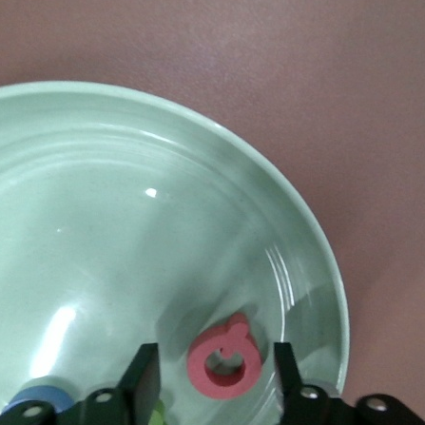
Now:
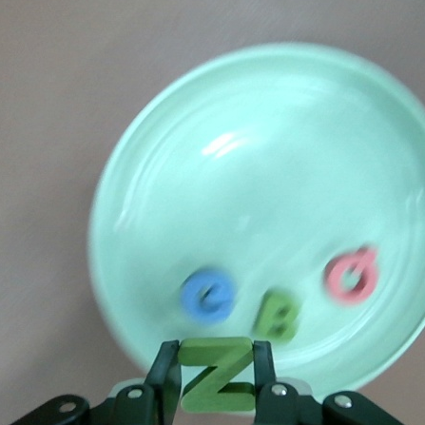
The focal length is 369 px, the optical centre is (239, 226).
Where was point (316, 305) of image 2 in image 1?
[192, 401]
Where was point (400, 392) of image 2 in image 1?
out of view
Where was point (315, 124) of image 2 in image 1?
[107, 174]
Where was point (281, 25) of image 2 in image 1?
[20, 51]
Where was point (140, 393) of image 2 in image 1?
on the gripper
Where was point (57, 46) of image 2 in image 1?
out of view
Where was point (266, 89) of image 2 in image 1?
[15, 149]
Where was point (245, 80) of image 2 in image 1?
out of view
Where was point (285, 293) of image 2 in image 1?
hidden
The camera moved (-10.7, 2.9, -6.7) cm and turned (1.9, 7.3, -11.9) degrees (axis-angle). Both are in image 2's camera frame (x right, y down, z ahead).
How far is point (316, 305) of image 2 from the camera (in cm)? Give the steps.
Same point in image 1: (192, 401)
Lens distortion: small
Without the rotation = (192, 401) rotated by (-1.9, -7.3, 11.9) degrees = (104, 403)
Shift in x = 104 − 316 = -212 px
Pixels from centre = 104 − 239 = -135 px
Depth = (focal length × move right − pixels from centre × move ahead) / shift = (369 × (-10.7) − (-135) × (-6.7)) / (-212) = (-3948.3 − 904.5) / (-212) = -4852.8 / (-212) = 22.9 cm
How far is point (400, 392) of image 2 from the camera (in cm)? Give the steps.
Same point in image 1: out of view, so can't triangulate
Estimated depth ≈ 25.5 cm
